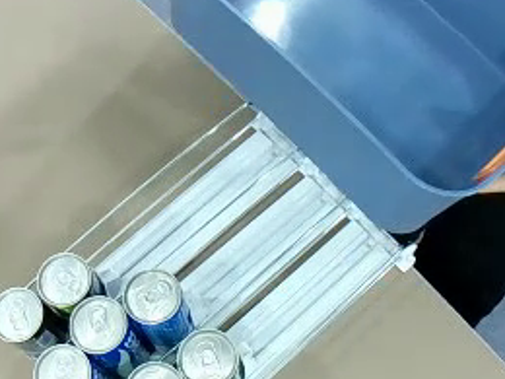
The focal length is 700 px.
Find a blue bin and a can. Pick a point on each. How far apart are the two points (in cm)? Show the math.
Blue bin: at (348, 8), depth ≈ 55.3 cm
Can: at (154, 300), depth ≈ 60.2 cm
Offset in the image plane ≈ 29.5 cm
Depth offset = 60.2 − 55.3 = 4.9 cm
Straight-line distance = √(offset in the image plane² + depth offset²) = √(29.5² + 4.9²) = 29.9 cm
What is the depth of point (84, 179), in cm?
79.3
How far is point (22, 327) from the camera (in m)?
0.610
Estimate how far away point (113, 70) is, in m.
0.838
